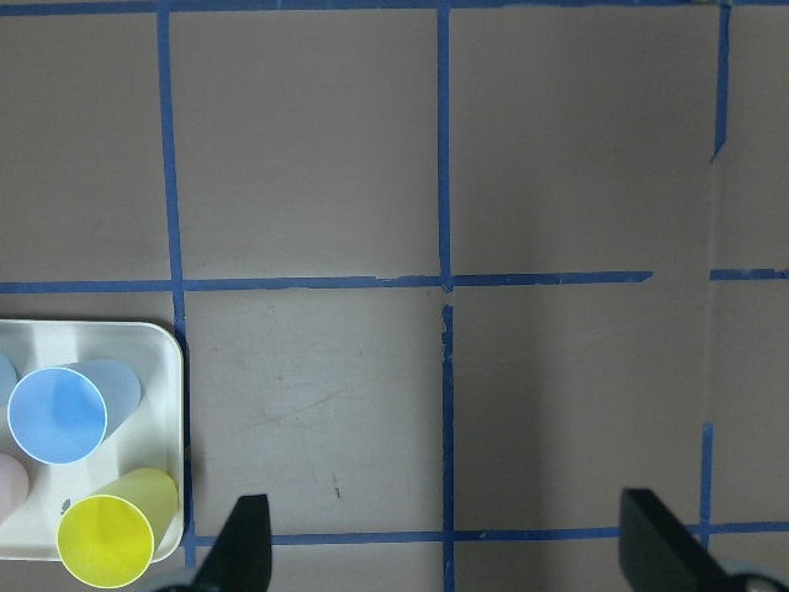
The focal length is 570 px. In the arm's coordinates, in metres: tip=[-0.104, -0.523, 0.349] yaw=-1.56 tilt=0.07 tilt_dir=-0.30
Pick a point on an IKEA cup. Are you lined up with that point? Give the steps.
IKEA cup: at (67, 407)
Where the gripper would land: (407, 342)
Gap right in the picture ~ -0.287 m
Gap up in the picture ~ -0.044 m
Picture right, in the arm's axes = (cos(yaw), sin(yaw)) = (cos(-1.56), sin(-1.56)) = (0.011, -1.000)
Picture up, in the arm's axes = (-sin(yaw), cos(yaw)) = (1.000, 0.011)
Move = gap right * picture right + gap up * picture up = -0.287 * (0.011, -1.000) + (-0.044) * (1.000, 0.011) = (-0.047, 0.287) m
Target = tip + move = (-0.104, -0.523) + (-0.047, 0.287) = (-0.151, -0.236) m
Distance to move = sqrt((-0.047)**2 + 0.287**2) = 0.291 m
Lined up (within 0.02 m)? 0.291 >= 0.02, so no
